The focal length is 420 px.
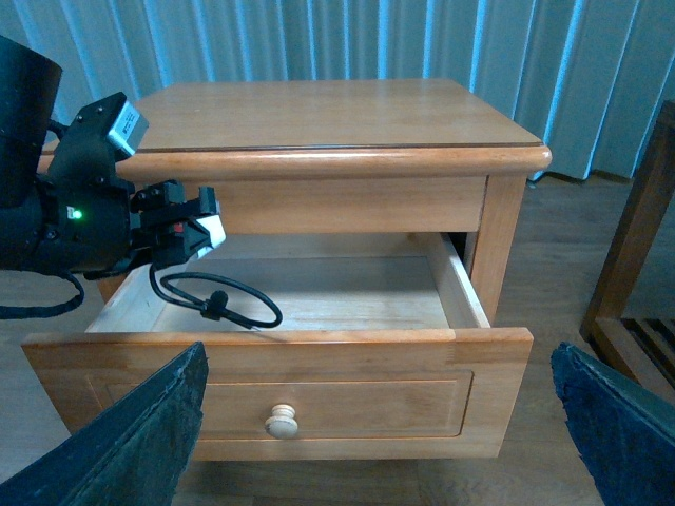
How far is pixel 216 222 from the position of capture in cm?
27.4

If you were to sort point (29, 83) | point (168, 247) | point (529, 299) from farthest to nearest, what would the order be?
point (529, 299)
point (168, 247)
point (29, 83)

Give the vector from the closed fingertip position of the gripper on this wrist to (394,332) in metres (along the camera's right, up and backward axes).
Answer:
(0.033, -0.031, -0.202)

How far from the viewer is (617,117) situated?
5.091 feet

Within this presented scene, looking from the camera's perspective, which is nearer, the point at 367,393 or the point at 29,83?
the point at 29,83

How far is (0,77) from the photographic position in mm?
179

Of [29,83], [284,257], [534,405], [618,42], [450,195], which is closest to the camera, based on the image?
[29,83]

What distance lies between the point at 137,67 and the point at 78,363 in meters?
1.442

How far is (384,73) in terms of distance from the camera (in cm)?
149.0

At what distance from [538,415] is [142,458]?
784 millimetres

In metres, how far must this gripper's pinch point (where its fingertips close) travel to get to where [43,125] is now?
0.197

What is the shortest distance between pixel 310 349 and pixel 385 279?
0.258 meters

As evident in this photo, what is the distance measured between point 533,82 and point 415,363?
1.557m

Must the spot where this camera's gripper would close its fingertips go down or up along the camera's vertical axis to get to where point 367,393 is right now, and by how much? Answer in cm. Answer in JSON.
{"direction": "down", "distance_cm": 8.2}

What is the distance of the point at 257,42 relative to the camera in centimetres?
143.1

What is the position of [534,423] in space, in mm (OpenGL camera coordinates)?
(332, -280, -705)

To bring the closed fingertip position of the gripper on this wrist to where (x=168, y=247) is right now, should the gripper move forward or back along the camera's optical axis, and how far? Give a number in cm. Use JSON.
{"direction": "forward", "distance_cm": 16.1}

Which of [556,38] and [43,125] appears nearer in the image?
[43,125]

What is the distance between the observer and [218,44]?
4.703 ft

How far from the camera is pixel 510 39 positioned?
4.661 feet

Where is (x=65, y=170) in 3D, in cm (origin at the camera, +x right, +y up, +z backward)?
(-15.9, 5.2, -24.3)

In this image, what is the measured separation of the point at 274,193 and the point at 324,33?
1.240m

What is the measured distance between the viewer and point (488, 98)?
1.536 metres

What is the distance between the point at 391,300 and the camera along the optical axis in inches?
19.84

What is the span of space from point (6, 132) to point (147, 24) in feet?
4.820

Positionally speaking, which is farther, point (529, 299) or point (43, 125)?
point (529, 299)

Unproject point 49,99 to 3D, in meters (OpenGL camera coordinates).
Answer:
(-0.138, 0.076, -0.199)
